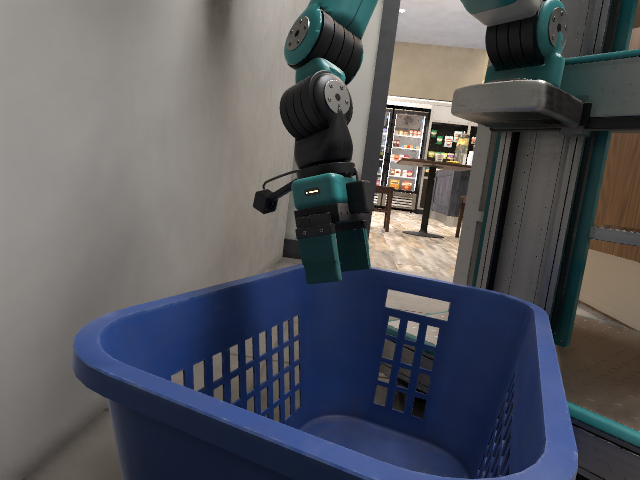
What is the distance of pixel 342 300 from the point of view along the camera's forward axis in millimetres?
806

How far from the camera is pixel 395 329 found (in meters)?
0.89

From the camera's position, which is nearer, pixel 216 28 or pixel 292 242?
pixel 216 28

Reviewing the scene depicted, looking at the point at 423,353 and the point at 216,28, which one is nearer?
the point at 423,353

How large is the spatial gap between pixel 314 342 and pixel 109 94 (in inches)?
19.96

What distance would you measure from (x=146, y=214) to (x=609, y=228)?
0.85m

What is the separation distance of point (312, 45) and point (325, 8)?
4.9 cm

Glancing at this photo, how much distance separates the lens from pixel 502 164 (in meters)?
0.94

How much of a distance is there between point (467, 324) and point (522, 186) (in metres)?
0.37

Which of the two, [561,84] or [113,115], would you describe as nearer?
[113,115]

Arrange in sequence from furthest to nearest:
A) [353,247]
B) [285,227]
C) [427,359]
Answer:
1. [285,227]
2. [427,359]
3. [353,247]

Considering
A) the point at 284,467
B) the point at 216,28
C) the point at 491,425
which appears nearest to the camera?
the point at 284,467

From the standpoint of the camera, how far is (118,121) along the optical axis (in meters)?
0.67

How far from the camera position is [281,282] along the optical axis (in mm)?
674

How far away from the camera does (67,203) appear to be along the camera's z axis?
1.886 ft

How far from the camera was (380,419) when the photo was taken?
30.54 inches

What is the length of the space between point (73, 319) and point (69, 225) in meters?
0.14

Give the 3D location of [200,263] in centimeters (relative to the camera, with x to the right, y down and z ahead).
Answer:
(-29.9, 5.9, 110.4)

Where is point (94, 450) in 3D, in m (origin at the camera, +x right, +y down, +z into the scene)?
(-0.321, 0.299, 0.628)

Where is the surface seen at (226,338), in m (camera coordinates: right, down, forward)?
(-0.117, 0.123, 0.551)

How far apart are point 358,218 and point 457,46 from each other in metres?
10.35

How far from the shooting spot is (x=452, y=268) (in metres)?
2.64

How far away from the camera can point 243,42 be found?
1217 millimetres
